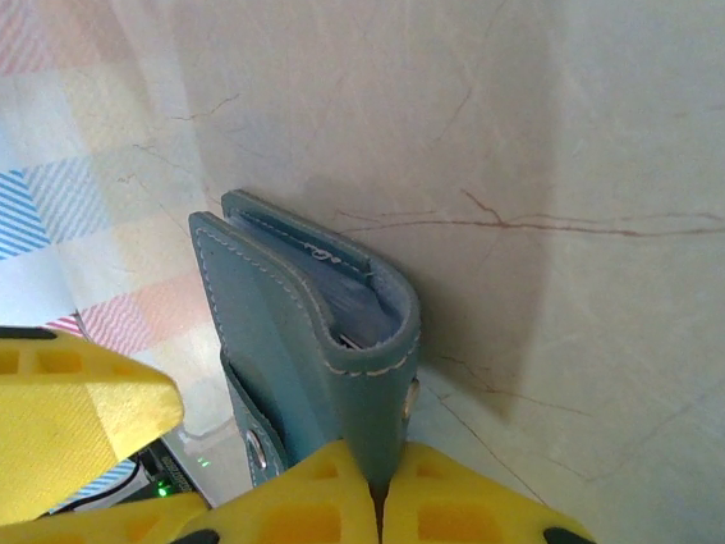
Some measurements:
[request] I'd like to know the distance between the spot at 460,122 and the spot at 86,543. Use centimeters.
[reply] 9 centimeters or so.
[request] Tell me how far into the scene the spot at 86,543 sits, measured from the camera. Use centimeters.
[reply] The spot at 86,543 sits about 9 centimeters away.
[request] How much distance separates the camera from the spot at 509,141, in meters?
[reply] I'd estimate 0.06 meters.
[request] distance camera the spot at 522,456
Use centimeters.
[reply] 8 centimeters, roughly.
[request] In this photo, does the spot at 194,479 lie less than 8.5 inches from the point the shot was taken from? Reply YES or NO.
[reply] NO.
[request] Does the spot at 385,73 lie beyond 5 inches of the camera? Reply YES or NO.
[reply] NO.
